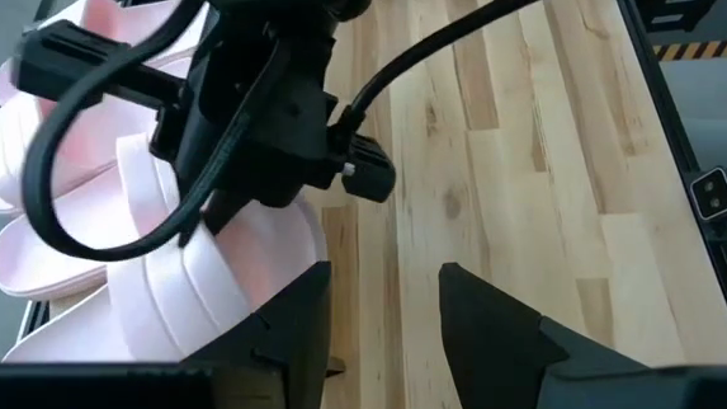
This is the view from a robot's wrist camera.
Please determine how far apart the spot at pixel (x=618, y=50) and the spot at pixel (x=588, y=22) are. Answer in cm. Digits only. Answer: 6.0
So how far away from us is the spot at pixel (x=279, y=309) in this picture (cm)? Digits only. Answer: 7.7
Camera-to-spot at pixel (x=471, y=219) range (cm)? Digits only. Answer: 47.5
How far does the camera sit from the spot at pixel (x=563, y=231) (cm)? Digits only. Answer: 45.7
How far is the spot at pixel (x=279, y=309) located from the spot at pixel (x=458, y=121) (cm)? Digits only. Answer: 49.1
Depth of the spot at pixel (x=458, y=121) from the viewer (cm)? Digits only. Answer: 53.1
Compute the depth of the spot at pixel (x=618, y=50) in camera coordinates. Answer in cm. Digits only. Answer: 54.9
